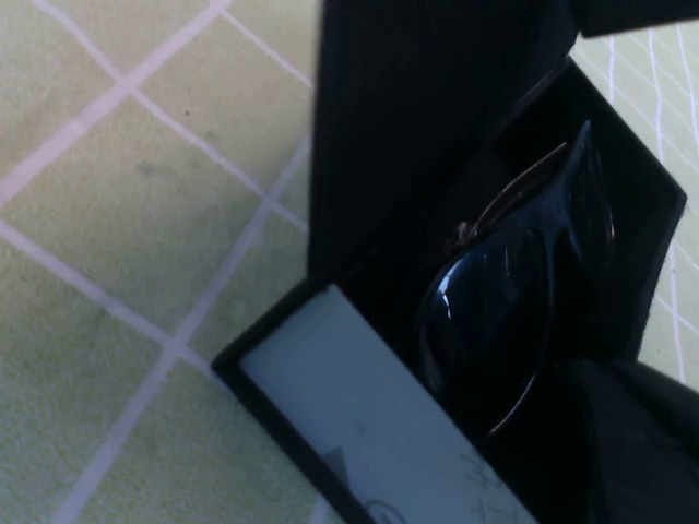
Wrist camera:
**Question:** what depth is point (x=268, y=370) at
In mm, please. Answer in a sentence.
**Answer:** Measured from the camera, point (x=268, y=370) is 114 mm away.

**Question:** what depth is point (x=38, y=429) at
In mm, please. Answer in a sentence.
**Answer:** Measured from the camera, point (x=38, y=429) is 98 mm away.

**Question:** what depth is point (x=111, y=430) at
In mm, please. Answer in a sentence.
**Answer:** Measured from the camera, point (x=111, y=430) is 104 mm away.

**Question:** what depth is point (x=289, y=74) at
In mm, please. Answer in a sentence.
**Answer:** Measured from the camera, point (x=289, y=74) is 179 mm away.

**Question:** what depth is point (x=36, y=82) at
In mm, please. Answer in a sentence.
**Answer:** Measured from the camera, point (x=36, y=82) is 127 mm away.

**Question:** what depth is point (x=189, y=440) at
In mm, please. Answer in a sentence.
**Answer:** Measured from the camera, point (x=189, y=440) is 111 mm away.

